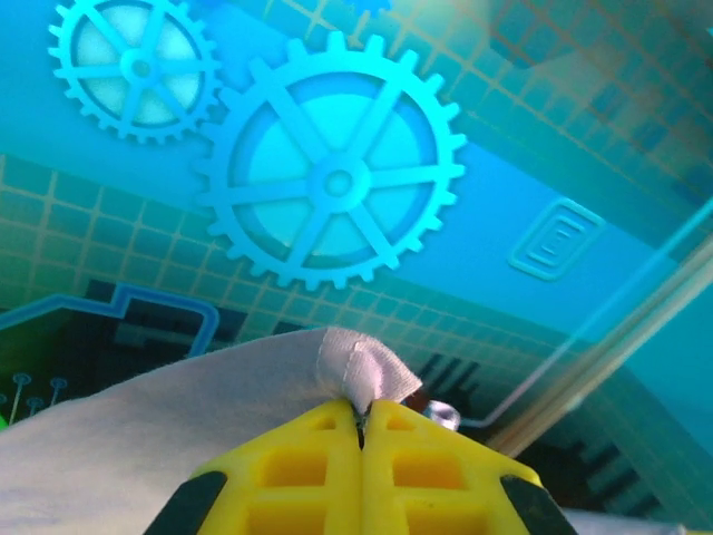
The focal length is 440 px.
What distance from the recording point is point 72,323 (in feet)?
1.554

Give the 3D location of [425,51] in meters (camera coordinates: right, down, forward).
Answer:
(0.064, -0.199, 0.400)

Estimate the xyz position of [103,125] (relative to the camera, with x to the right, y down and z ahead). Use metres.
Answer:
(-0.216, -0.120, 0.366)

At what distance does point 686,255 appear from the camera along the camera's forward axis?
27.49 inches

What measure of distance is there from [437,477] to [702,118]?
0.658 meters

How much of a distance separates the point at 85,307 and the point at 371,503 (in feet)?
1.661

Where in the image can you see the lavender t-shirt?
[167,428]

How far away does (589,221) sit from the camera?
0.591 meters

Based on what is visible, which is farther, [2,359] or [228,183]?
[2,359]

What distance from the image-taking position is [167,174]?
0.406 meters

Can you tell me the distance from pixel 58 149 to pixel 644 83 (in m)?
0.599

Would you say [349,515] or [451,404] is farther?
[451,404]

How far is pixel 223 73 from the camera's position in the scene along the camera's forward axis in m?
0.367

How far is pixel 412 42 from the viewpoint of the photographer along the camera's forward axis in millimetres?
392

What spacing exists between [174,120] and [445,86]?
0.257m

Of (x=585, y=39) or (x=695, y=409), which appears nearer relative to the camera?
(x=585, y=39)

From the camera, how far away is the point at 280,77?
382 mm

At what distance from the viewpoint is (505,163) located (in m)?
0.499
